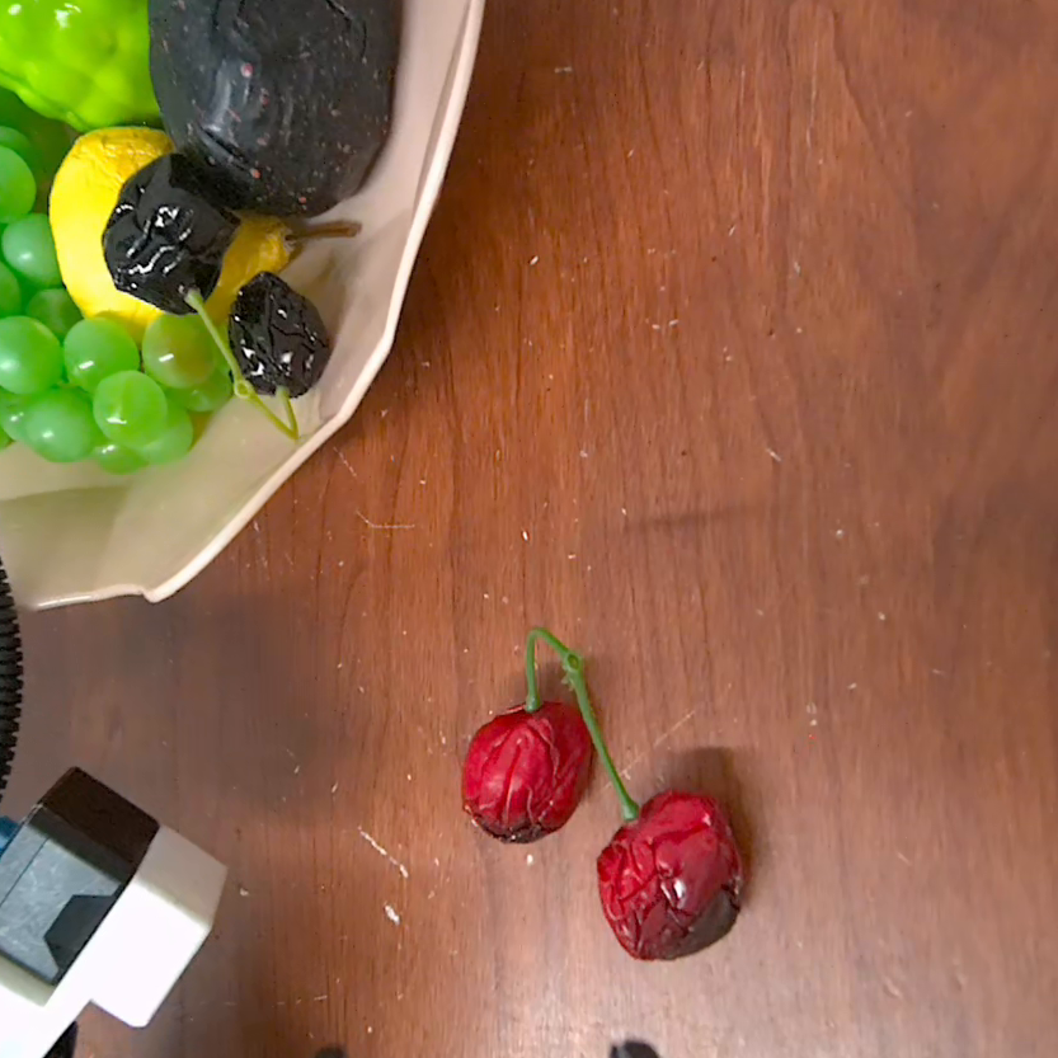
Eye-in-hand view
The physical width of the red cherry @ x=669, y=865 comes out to 2.9 cm.
